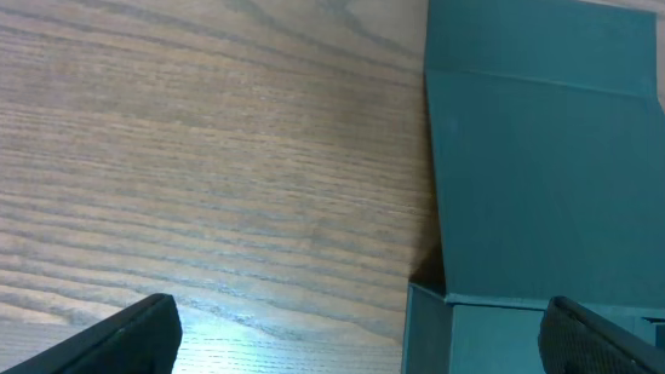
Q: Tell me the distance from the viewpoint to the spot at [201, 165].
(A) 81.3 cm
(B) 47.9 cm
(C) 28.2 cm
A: (C) 28.2 cm
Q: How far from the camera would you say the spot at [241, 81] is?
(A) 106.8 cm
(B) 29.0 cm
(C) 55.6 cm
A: (B) 29.0 cm
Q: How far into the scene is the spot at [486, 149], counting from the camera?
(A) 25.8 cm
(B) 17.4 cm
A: (A) 25.8 cm
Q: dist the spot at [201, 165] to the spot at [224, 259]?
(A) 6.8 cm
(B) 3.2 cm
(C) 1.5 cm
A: (A) 6.8 cm
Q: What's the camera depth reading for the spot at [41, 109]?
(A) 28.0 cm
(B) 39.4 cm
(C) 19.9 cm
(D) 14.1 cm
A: (A) 28.0 cm
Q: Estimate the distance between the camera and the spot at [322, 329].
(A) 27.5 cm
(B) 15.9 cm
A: (A) 27.5 cm
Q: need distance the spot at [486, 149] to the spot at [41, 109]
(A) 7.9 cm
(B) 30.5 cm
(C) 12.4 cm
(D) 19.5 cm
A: (B) 30.5 cm
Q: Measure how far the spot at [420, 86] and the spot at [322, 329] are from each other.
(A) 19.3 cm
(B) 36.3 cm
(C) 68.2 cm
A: (A) 19.3 cm
